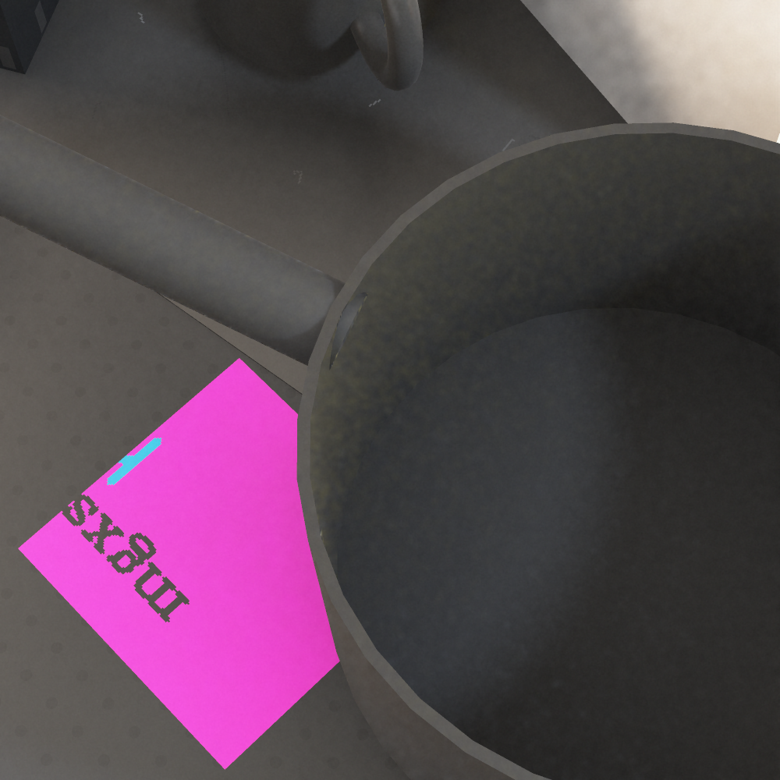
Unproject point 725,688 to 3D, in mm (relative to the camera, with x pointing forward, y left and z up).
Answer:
(471, -89, -79)

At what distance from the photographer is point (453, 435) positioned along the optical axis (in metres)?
0.50

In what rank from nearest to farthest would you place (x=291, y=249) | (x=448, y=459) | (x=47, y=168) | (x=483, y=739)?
1. (x=47, y=168)
2. (x=483, y=739)
3. (x=448, y=459)
4. (x=291, y=249)

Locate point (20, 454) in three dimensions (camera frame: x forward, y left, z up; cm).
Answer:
(50.5, 10.5, -1.8)

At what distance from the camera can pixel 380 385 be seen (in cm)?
48.0

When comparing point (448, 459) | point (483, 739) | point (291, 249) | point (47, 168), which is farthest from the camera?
point (291, 249)

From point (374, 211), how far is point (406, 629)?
0.433ft

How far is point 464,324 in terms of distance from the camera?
1.634ft

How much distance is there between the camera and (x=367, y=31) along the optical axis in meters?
0.53

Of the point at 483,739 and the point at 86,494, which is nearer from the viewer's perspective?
the point at 483,739

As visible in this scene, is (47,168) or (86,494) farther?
(86,494)

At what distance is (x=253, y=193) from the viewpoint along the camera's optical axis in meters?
0.54

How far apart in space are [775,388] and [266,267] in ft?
0.55

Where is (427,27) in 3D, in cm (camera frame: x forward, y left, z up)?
(56.2, -1.2, 11.5)

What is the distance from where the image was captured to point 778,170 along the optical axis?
0.44 m

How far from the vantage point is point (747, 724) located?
46.7 cm

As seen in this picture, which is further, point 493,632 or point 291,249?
point 291,249

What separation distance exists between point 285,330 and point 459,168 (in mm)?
142

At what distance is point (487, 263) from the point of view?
0.47 m

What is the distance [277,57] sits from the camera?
0.55 m

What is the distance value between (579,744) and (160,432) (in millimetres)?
148

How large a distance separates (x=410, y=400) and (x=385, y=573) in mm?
52

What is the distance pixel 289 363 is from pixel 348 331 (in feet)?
0.32
